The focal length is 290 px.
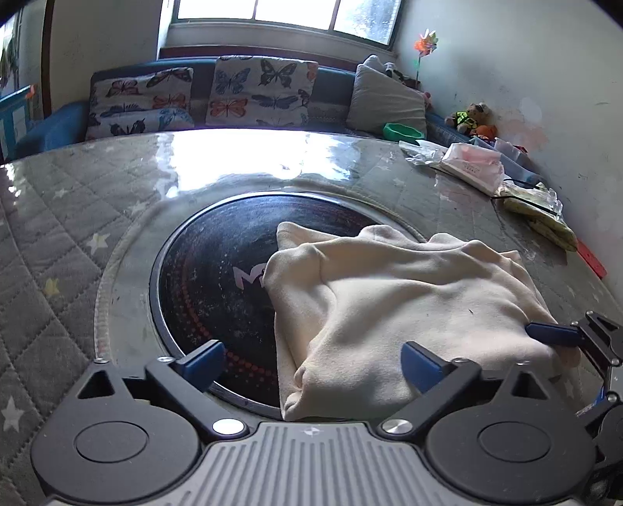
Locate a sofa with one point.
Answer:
(58,125)

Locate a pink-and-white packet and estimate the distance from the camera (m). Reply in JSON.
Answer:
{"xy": [473, 164], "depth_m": 0.462}

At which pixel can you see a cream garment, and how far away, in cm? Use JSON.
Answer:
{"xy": [405, 308], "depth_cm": 19.7}

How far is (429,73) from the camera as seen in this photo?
191.9 centimetres

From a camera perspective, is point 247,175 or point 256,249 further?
point 247,175

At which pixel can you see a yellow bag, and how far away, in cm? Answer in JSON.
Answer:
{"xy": [541, 212], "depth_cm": 40.4}

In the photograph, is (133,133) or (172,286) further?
(133,133)

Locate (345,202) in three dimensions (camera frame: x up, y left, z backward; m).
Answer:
(0.082, -0.037, -0.326)

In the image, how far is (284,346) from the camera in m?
0.17

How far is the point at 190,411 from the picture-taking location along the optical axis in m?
0.07

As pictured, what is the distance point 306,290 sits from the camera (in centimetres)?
18.9

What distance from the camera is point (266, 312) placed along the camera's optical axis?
0.20 meters

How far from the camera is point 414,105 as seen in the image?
175.1 cm

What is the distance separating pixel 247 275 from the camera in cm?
21.7

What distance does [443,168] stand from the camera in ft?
1.63

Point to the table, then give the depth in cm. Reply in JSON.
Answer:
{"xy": [78, 218], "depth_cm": 21.7}

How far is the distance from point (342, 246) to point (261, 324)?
0.285 feet

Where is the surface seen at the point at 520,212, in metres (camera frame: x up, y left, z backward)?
(0.113, -0.384, -0.429)

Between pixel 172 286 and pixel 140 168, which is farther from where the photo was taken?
pixel 140 168

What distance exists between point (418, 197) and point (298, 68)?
156.1cm

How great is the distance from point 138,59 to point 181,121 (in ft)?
2.10

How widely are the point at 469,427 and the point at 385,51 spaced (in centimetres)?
315.4

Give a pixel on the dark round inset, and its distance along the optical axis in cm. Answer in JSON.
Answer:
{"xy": [210, 273], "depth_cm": 21.1}
